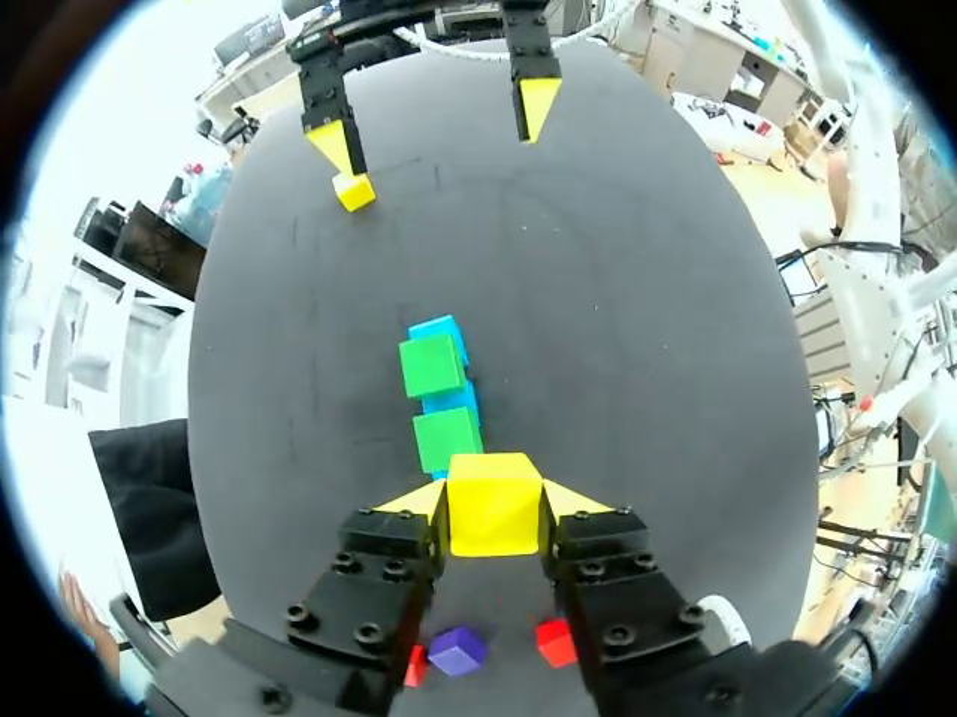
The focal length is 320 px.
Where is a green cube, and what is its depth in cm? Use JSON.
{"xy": [446, 433], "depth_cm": 15.8}
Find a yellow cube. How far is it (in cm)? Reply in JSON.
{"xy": [353, 187], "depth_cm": 23.8}
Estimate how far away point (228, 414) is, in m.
0.231
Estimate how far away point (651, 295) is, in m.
0.226
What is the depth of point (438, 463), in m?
0.155
